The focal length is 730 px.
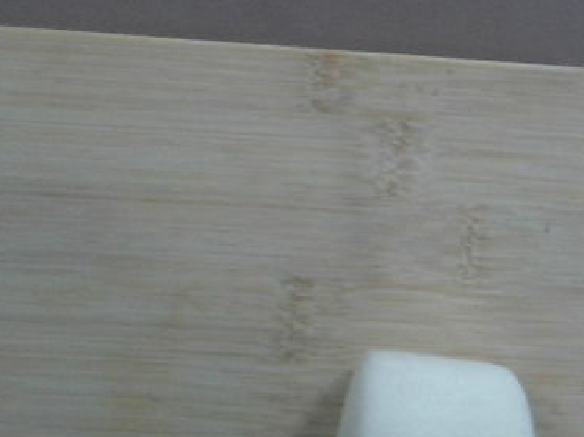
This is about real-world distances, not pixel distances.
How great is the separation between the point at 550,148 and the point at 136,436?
0.117 metres

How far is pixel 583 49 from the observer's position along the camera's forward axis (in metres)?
0.184

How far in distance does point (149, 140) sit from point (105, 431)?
0.067 m

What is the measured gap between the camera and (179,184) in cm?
17.4

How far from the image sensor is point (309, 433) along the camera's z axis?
17.1 cm

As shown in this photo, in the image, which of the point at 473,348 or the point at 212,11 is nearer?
the point at 473,348

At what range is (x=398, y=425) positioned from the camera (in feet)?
0.454

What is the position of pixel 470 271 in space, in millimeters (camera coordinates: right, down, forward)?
(42, 13, 169)

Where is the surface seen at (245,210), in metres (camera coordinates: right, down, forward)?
(-0.011, -0.002, 0.173)

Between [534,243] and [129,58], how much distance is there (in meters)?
0.106

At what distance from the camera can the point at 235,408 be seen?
0.564ft

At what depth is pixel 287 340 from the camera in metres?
0.171

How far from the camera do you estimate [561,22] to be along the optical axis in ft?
0.606

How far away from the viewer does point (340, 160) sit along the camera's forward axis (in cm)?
17.2

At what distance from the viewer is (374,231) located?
17.1 cm

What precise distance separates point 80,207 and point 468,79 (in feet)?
0.315

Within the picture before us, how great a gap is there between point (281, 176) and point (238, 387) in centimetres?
4.9

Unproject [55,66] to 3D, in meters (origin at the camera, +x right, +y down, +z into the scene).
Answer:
(-0.055, -0.036, 0.176)

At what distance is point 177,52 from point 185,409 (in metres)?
0.083
